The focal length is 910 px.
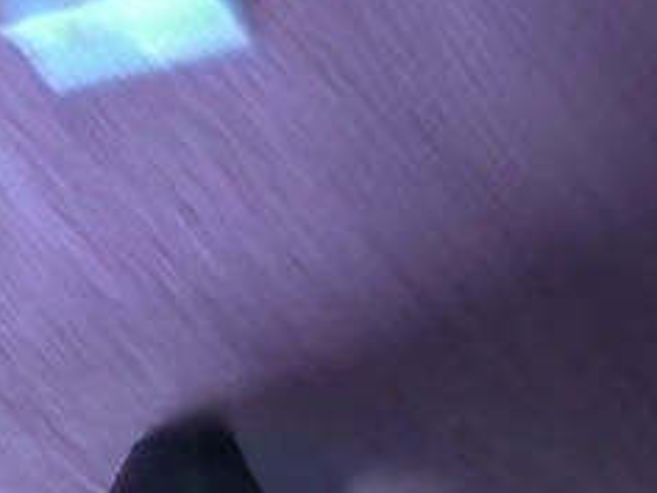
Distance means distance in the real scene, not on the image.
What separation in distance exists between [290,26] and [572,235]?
0.032m

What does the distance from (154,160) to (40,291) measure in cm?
2.1

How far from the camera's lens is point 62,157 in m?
0.092

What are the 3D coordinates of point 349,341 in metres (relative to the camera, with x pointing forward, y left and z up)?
(0.091, -0.002, -0.009)

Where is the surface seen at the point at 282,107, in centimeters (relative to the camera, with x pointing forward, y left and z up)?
(8.6, 0.5, 1.3)

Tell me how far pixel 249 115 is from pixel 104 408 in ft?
0.122

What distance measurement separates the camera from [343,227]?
8.8 cm

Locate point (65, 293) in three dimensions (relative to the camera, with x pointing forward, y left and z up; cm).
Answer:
(9.6, 2.9, -0.5)

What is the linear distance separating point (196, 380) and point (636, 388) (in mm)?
42

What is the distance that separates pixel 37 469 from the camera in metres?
0.103

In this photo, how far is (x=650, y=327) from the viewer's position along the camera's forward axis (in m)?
0.087

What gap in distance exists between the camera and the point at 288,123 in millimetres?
87

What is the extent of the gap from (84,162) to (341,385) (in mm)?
35

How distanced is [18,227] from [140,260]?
0.015 m

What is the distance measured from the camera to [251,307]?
92 millimetres

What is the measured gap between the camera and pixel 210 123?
3.46 inches

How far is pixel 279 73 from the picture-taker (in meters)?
0.086

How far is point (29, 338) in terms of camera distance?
0.324 feet
